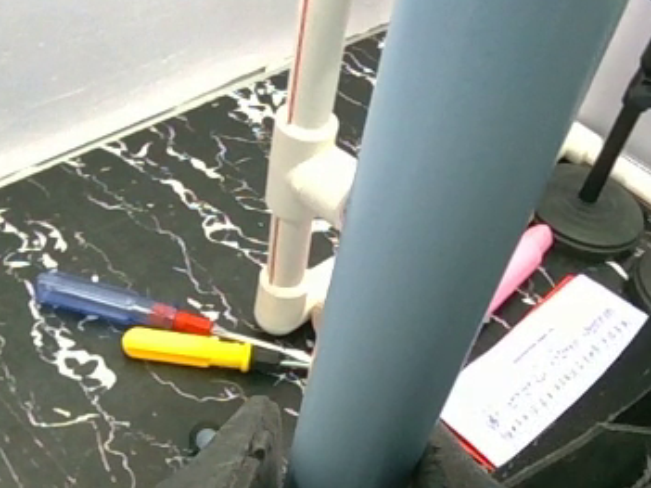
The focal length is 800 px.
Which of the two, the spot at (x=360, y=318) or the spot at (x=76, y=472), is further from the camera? The spot at (x=76, y=472) is farther.
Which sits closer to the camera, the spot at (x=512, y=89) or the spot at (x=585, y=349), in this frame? That would be the spot at (x=512, y=89).
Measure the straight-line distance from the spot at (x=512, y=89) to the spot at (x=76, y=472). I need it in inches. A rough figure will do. Approximately 17 inches.
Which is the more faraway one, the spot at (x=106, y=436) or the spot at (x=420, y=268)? The more distant is the spot at (x=106, y=436).
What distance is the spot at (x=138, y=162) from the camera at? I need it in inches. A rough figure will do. Estimated at 26 inches.
